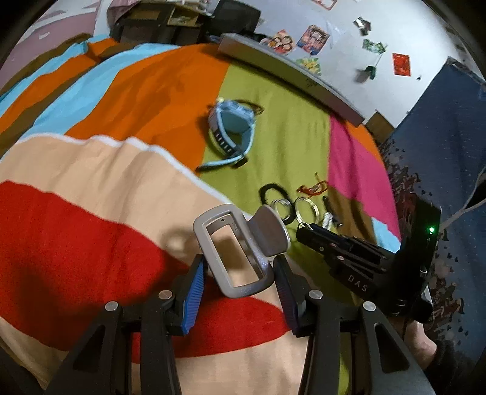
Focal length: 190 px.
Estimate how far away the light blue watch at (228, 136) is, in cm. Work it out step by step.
Physical span ~ 5.1 cm
Endpoints: (210, 133), (253, 141)
Span in pixels = sqrt((253 - 210)**2 + (141 - 133)**2) = 44 px
Depth = focal length * physical span / span in pixels = 190 * 5.1 / 44 = 22.0 cm
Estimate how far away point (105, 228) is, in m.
0.111
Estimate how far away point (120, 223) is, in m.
0.116
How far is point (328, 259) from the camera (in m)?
0.161
